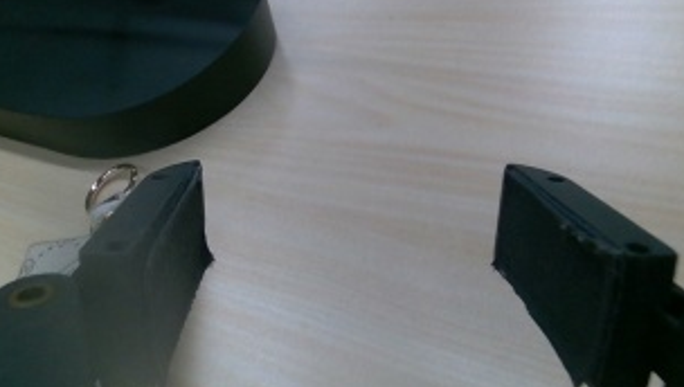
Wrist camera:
the black tray at (68, 41) camera depth	0.30 metres
sensor-to-point (259, 230) distance	0.20 metres
the black tray at (68, 41) ↔ point (120, 185) distance	0.15 metres
relative depth point (228, 174) wrt point (559, 379)	0.07 metres
